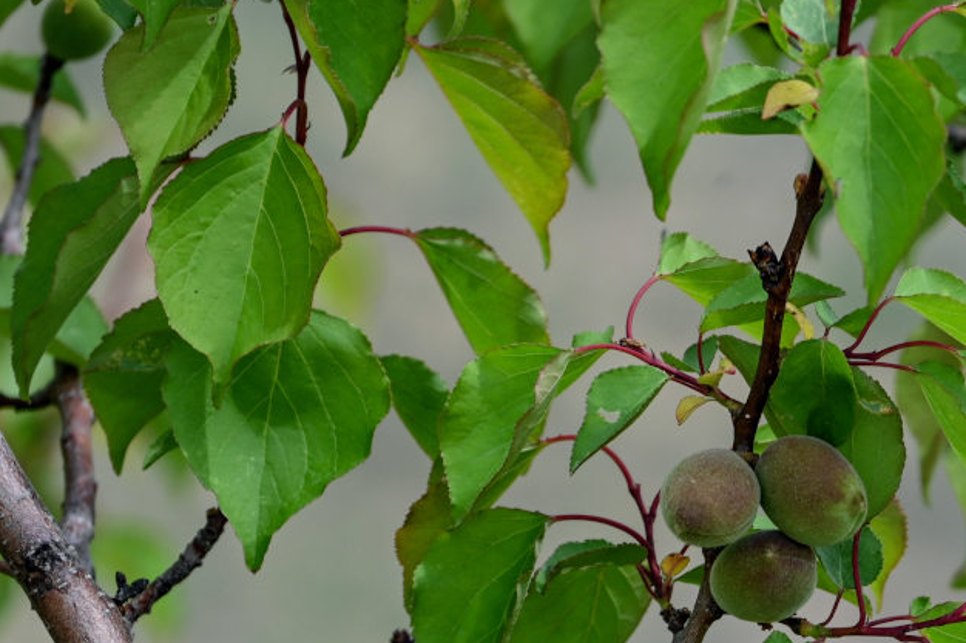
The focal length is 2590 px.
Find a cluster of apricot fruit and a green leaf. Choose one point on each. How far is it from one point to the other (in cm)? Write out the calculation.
Cluster of apricot fruit: pixel (787, 503), depth ≈ 53.9 cm
Green leaf: pixel (667, 48), depth ≈ 50.2 cm
Gap across the image ≈ 9.1 cm
Depth gap = 53.9 − 50.2 = 3.7 cm
Total distance = √(gap across the image² + depth gap²) = √(9.1² + 3.7²) = 9.8 cm
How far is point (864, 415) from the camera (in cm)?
55.8
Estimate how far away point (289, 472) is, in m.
0.582
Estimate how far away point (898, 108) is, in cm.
50.8
